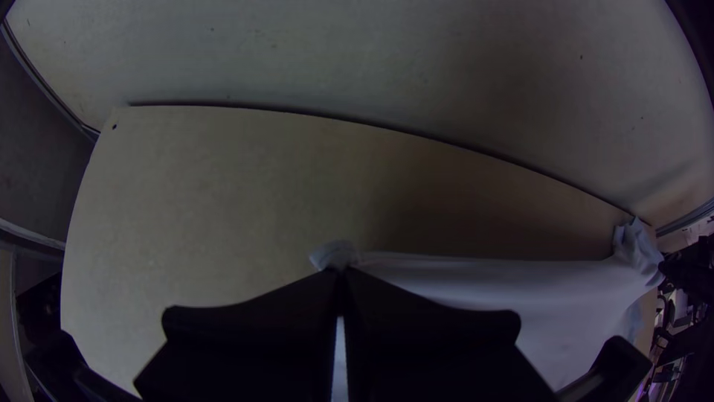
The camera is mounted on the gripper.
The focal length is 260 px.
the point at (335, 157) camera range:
8 in.
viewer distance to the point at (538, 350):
7 in.
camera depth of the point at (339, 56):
7 in.
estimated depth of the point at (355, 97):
8 in.
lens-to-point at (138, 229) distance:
7 in.
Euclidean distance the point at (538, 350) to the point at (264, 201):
12 in.
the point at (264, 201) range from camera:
7 in.
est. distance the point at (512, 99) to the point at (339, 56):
6 in.
